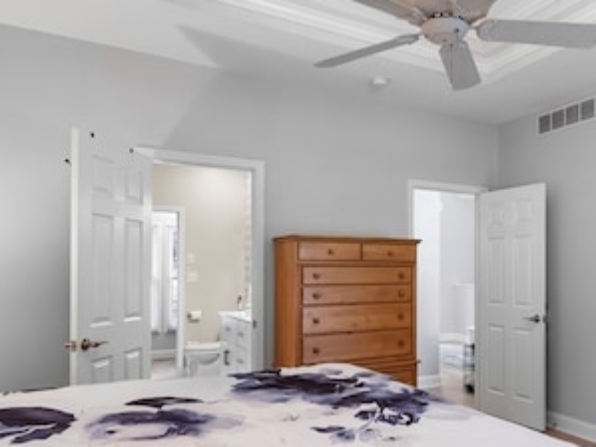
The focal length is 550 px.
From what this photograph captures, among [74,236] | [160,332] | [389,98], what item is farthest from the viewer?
[160,332]

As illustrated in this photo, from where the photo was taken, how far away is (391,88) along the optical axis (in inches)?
168

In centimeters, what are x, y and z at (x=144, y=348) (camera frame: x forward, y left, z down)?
(365, 91, 79)

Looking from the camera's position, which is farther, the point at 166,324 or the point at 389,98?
the point at 166,324

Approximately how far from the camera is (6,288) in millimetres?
3587

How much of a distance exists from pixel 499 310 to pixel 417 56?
2269 mm

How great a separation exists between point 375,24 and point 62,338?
2694 millimetres

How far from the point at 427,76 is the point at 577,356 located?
7.98ft

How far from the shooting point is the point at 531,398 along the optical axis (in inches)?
163

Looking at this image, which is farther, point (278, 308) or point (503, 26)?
point (278, 308)

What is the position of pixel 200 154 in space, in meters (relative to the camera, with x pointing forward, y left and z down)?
(4.06, 0.62, -0.45)

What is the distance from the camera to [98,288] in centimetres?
329

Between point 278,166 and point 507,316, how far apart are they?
228cm

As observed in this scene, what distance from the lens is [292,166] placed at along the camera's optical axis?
4.35 m

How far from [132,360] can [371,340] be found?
1.58 metres

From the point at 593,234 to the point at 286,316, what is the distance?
2.40 meters

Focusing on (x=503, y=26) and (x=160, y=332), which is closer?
(x=503, y=26)

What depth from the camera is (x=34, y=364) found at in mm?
3610

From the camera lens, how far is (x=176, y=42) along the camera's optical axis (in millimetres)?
3774

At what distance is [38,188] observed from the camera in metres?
3.69

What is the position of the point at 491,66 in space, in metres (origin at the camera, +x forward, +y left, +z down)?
(3.84, -1.39, -1.11)

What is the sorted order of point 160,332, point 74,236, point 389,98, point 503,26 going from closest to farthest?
point 503,26 < point 74,236 < point 389,98 < point 160,332

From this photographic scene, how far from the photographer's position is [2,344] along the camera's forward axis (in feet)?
11.7
